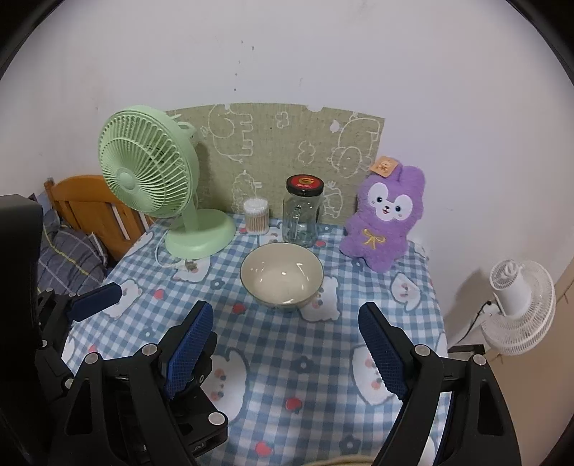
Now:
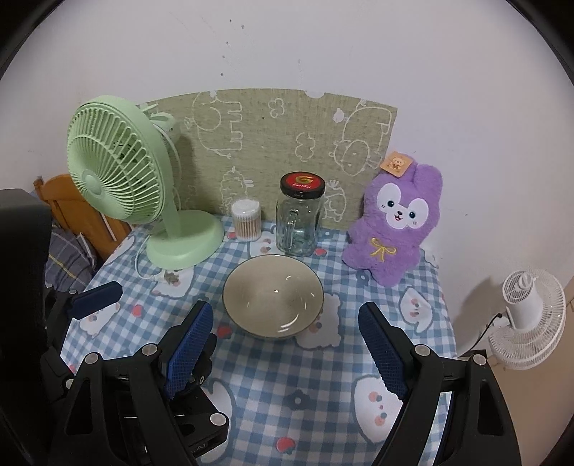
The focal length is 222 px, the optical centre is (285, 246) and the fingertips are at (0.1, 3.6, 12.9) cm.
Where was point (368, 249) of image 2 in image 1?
[361, 239]
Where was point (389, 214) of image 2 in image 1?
[378, 208]
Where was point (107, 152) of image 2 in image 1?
[146, 154]
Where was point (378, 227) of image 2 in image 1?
[369, 219]
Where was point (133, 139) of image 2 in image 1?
[169, 144]
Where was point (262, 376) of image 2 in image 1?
[273, 344]
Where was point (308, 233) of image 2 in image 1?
[310, 228]
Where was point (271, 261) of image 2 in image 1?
[279, 249]
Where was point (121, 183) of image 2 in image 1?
[155, 180]
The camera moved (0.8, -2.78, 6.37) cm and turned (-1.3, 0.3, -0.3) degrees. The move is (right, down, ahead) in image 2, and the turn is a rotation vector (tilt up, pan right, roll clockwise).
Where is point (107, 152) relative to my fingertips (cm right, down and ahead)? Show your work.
In image 1: (146, 154)
Lens distortion: too large to triangulate
Estimated depth ~ 17.1 cm
Right of the camera ~ -19.9 cm
Down from the camera ~ -10.5 cm
Offset = (right, down, depth) - fingertips = (-19.9, -10.5, 17.1) - (0.1, 3.6, 12.9) = (-20.0, -14.1, 4.2) cm
Is that point where the fingertips would close? no
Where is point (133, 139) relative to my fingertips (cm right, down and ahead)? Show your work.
In image 1: (169, 144)
Lens distortion: too large to triangulate
Estimated depth ~ 18.1 cm
Right of the camera ~ -16.7 cm
Down from the camera ~ -11.9 cm
Offset = (right, down, depth) - fingertips = (-16.7, -11.9, 18.1) - (0.1, 3.6, 12.9) = (-16.8, -15.5, 5.2) cm
Is that point where the fingertips would close? no
